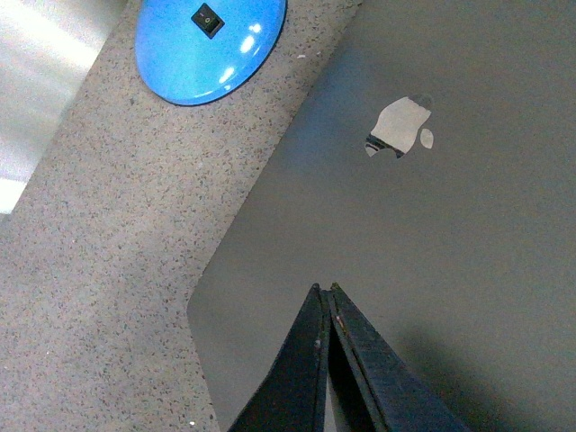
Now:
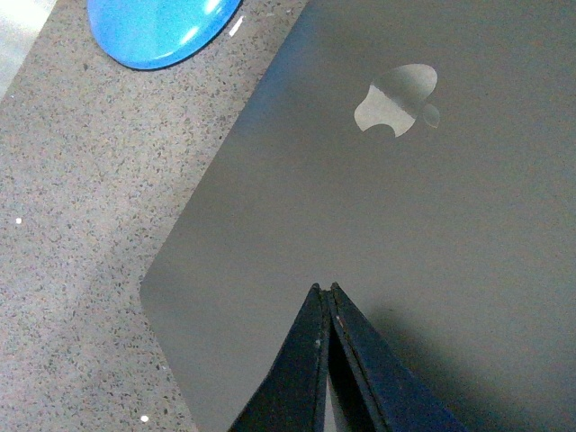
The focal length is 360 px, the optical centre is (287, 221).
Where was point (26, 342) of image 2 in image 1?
[82, 351]
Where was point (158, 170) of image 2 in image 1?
[201, 197]
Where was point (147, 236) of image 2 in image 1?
[191, 257]
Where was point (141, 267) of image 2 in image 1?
[187, 286]
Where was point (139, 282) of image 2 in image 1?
[186, 299]
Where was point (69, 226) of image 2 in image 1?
[119, 247]
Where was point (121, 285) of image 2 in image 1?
[168, 302]
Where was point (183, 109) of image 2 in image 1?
[222, 141]
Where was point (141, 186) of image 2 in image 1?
[185, 212]
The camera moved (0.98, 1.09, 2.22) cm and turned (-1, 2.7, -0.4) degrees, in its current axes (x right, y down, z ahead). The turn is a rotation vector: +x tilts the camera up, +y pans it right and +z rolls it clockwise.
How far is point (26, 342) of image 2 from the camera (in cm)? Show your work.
Match in image 1: (82, 351)
Lens distortion: small
Corrected for the turn = (82, 351) rotated by (1, -2.7, 0.4) degrees = (59, 346)
Disparity in x = 59 - 26 = 33 px
Pixels from centre = 59 - 287 = -228 px
Depth = (focal length * move right - pixels from centre * move ahead) / disparity = (360 * 0.98 - (-228) * 2.22) / 33 = (352.8 - (-506.16)) / 33 = 858.96 / 33 = 26.0 cm
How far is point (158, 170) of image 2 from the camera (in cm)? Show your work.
Match in image 1: (201, 197)
Lens distortion: small
Corrected for the turn = (201, 197) rotated by (1, -2.7, 0.4) degrees = (183, 190)
Disparity in x = 183 - 158 = 25 px
Pixels from centre = 183 - 287 = -104 px
Depth = (focal length * move right - pixels from centre * move ahead) / disparity = (360 * 0.98 - (-104) * 2.22) / 25 = (352.8 - (-230.88)) / 25 = 583.68 / 25 = 23.3 cm
